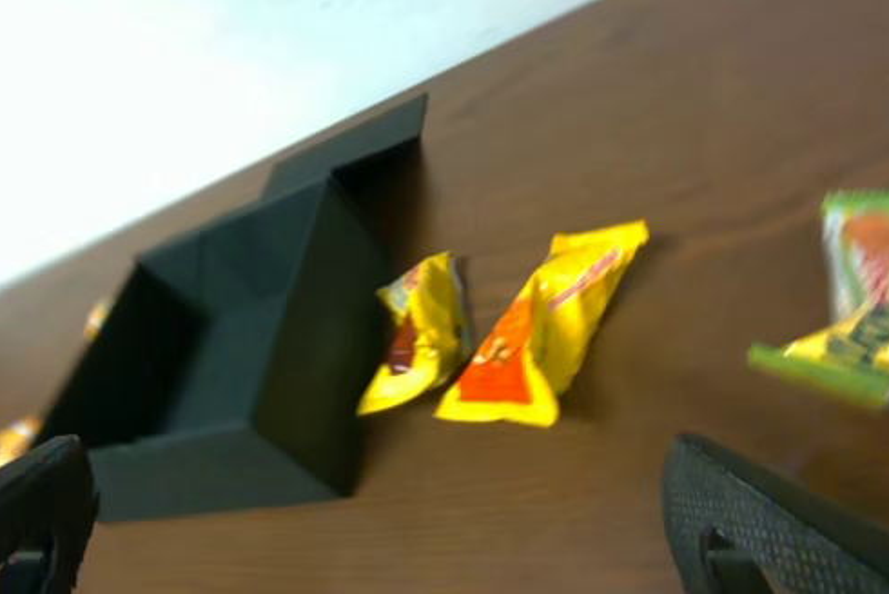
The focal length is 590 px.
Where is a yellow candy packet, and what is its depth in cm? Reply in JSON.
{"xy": [521, 373], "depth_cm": 25.0}
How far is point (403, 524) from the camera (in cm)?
27.4
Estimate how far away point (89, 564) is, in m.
0.375
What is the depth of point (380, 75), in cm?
63.7
